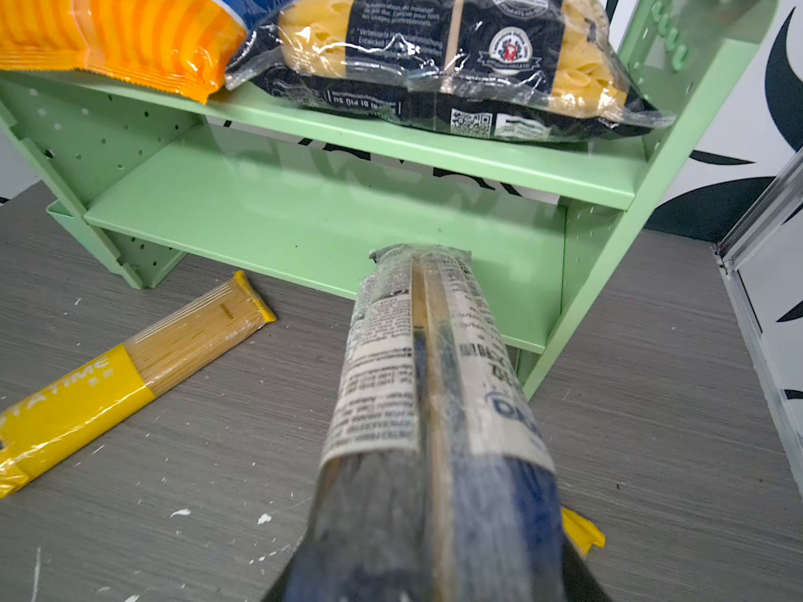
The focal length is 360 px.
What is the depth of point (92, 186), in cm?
38.1
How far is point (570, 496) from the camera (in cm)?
35.4
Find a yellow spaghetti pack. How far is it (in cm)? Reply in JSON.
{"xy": [37, 433], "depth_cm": 33.5}
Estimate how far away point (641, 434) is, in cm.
39.6
